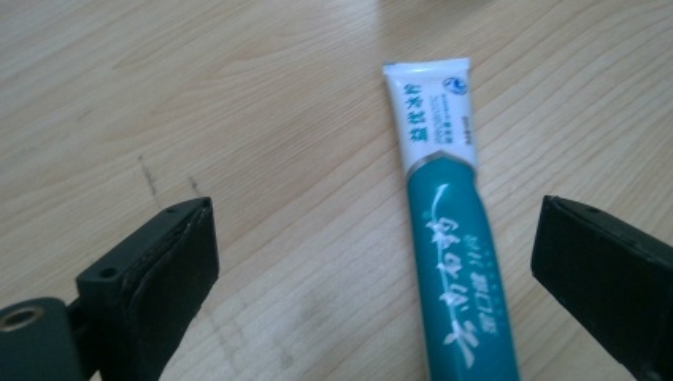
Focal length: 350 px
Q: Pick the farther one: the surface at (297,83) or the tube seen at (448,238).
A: The surface at (297,83)
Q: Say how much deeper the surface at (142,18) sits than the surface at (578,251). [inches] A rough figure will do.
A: 7 inches
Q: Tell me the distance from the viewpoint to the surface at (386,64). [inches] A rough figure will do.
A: 8 inches
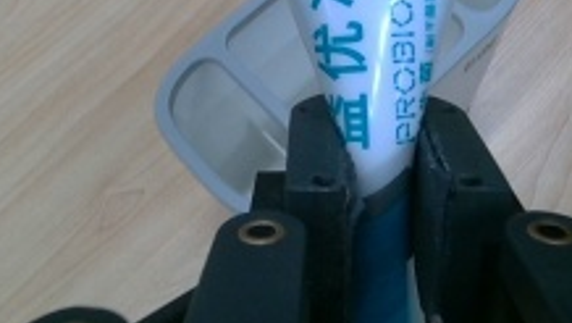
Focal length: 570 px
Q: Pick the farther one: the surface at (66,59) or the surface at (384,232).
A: The surface at (66,59)
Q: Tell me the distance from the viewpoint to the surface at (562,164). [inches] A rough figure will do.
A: 12 inches
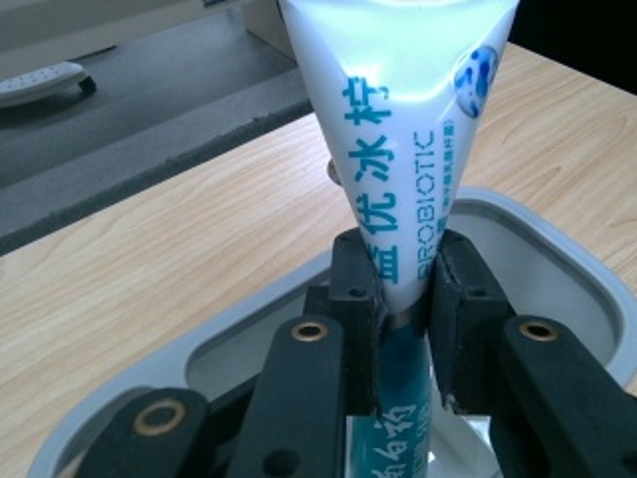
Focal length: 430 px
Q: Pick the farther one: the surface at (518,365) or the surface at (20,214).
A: The surface at (20,214)
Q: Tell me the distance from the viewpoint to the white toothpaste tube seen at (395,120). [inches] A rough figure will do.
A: 3 inches
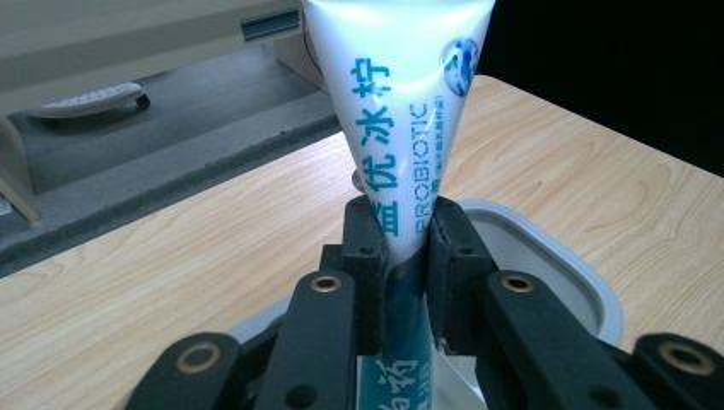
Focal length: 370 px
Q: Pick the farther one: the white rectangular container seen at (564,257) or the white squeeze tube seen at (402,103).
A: The white rectangular container
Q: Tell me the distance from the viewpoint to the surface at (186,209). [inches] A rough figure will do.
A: 13 inches
